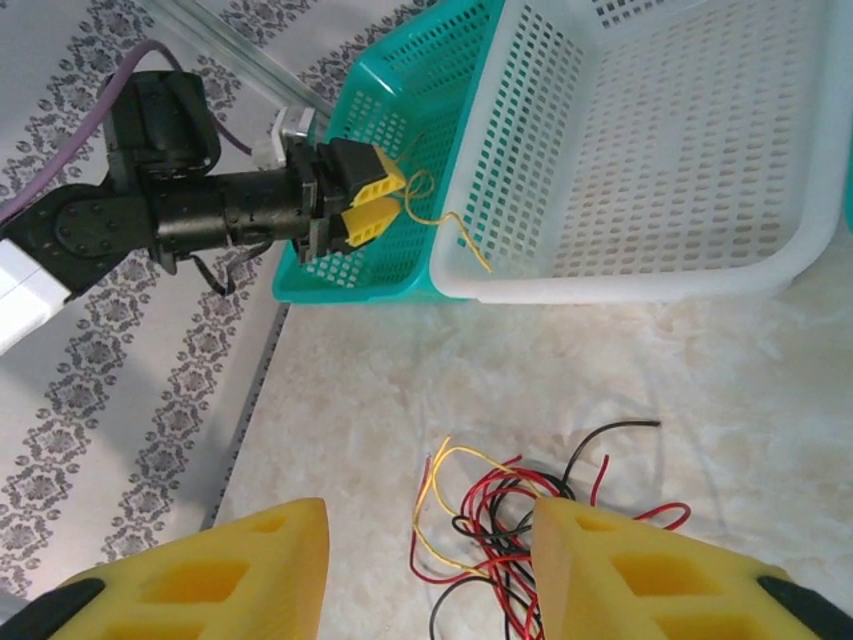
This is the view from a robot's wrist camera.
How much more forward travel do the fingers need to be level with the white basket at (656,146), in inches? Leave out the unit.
15.0
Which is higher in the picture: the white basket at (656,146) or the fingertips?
the white basket at (656,146)
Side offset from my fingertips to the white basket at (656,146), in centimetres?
right: 19.0
